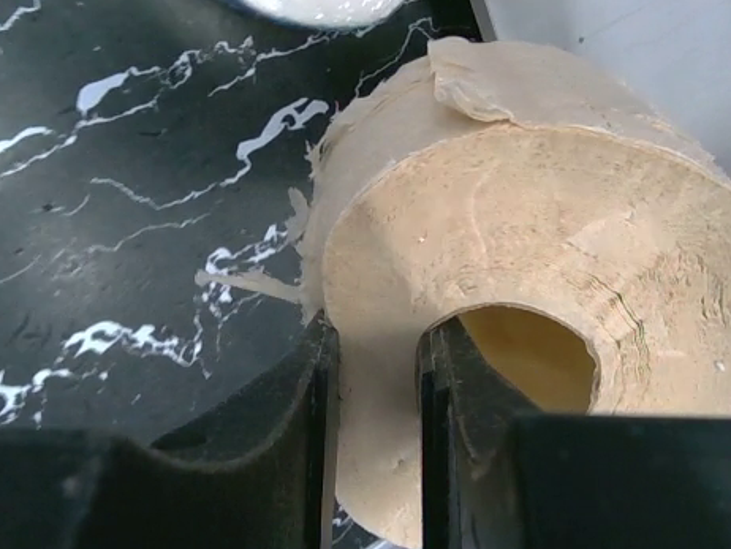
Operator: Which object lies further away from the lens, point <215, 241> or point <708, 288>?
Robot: point <215, 241>
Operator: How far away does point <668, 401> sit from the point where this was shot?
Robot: 13cm
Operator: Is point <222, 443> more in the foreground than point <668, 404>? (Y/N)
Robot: Y
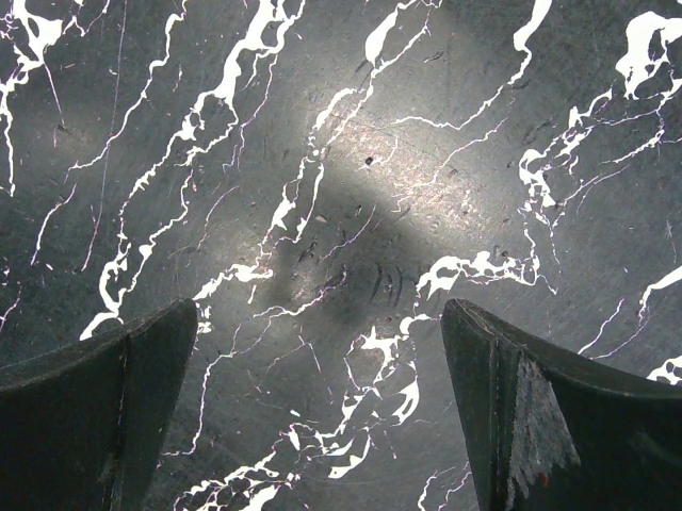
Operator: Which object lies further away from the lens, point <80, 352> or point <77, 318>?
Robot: point <77, 318>
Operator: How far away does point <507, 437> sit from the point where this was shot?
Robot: 10cm
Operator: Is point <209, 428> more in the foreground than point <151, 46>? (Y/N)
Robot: N
